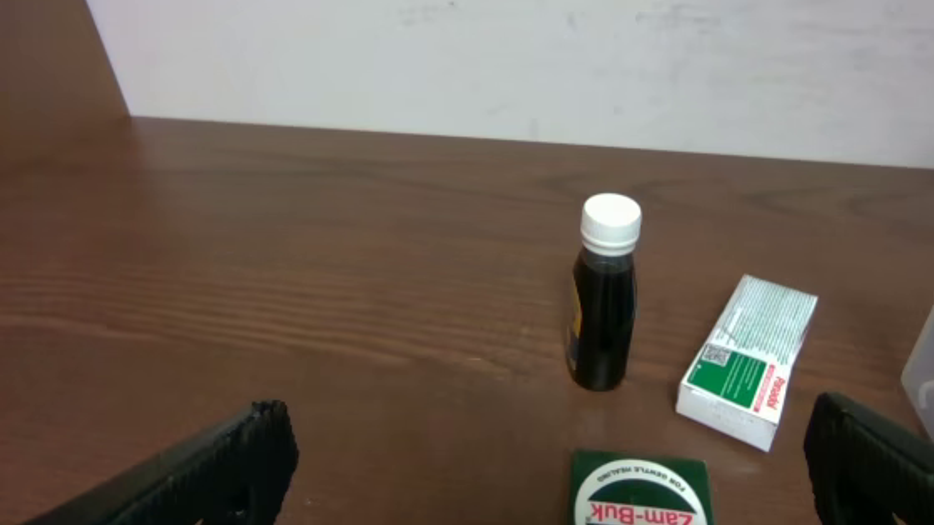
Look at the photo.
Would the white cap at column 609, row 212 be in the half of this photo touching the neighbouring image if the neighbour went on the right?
Yes.

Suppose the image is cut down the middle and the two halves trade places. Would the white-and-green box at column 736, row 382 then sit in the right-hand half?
No.

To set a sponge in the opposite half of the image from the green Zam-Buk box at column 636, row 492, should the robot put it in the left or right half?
Left.

